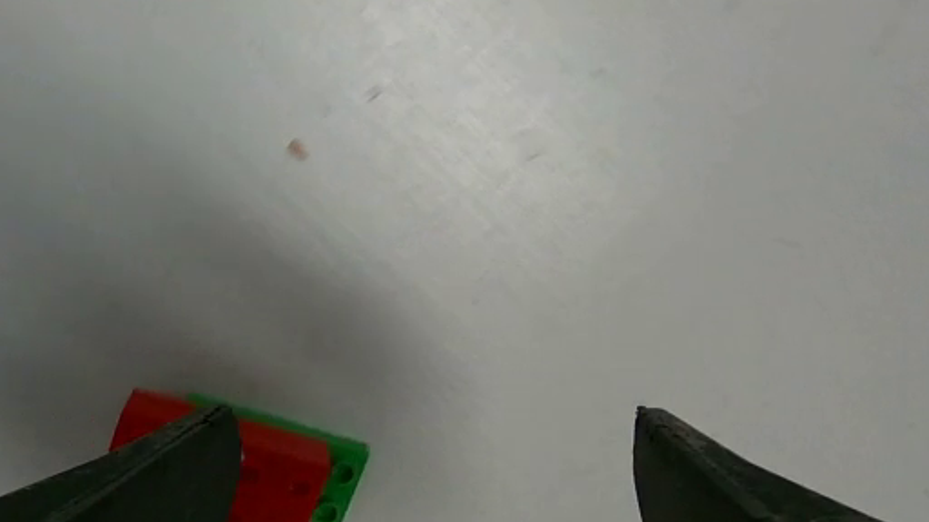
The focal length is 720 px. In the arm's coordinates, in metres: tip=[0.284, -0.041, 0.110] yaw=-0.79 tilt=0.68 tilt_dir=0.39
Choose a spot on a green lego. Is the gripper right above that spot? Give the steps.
Green lego: at (349, 454)
Where the gripper would land: (360, 319)
Error right in the image ≈ -0.007 m
Error up in the image ≈ -0.047 m
Image right, in the arm's axes = (cos(yaw), sin(yaw)) = (cos(-0.79), sin(-0.79)) = (0.704, -0.710)
Image up, in the arm's axes = (-sin(yaw), cos(yaw)) = (0.710, 0.704)
Move = error right · image right + error up · image up = -0.007 · (0.704, -0.710) + (-0.047) · (0.710, 0.704) = (-0.038, -0.028) m
Goal = tip + move = (0.284, -0.041) + (-0.038, -0.028) = (0.246, -0.069) m
Length of the move = √((-0.038)² + (-0.028)²) = 0.047 m
Lined up (within 0.02 m)? 0.047 ≥ 0.02, so no
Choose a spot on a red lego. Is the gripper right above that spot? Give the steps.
Red lego: at (283, 479)
Where the gripper would land: (360, 319)
Error right in the image ≈ -0.029 m
Error up in the image ≈ -0.044 m
Image right, in the arm's axes = (cos(yaw), sin(yaw)) = (cos(-0.79), sin(-0.79)) = (0.704, -0.710)
Image up, in the arm's axes = (-sin(yaw), cos(yaw)) = (0.710, 0.704)
Move = error right · image right + error up · image up = -0.029 · (0.704, -0.710) + (-0.044) · (0.710, 0.704) = (-0.052, -0.010) m
Goal = tip + move = (0.284, -0.041) + (-0.052, -0.010) = (0.232, -0.051) m
Length of the move = √((-0.052)² + (-0.010)²) = 0.053 m
Lined up (within 0.02 m)? 0.053 ≥ 0.02, so no
